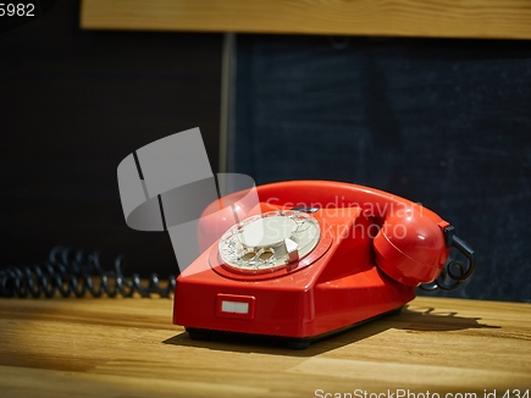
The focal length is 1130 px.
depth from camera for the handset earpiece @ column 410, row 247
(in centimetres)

90.4 cm.

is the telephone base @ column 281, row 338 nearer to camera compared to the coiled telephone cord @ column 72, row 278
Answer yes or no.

yes

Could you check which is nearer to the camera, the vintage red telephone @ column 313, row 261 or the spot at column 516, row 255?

That's the vintage red telephone @ column 313, row 261.

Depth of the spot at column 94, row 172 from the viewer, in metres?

The camera is 1.207 m from the spot at column 94, row 172.

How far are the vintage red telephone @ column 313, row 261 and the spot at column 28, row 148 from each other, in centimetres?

The distance is about 46.5 cm.

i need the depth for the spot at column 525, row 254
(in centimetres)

It's 110.7 cm away.

